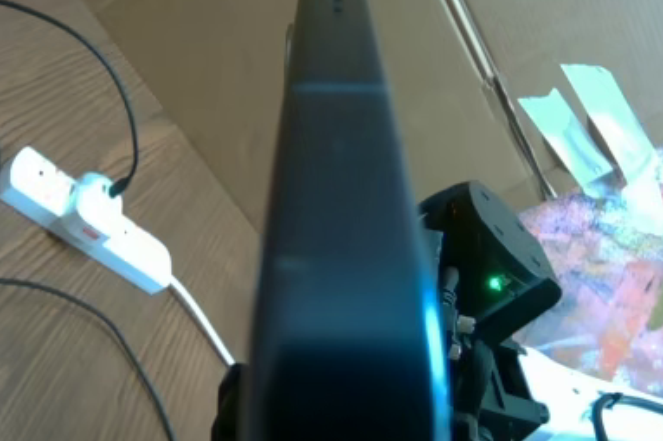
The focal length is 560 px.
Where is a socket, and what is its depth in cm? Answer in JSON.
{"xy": [66, 204], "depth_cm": 53.9}
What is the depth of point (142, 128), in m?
0.786
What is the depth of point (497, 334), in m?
0.283
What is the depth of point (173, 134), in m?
0.858
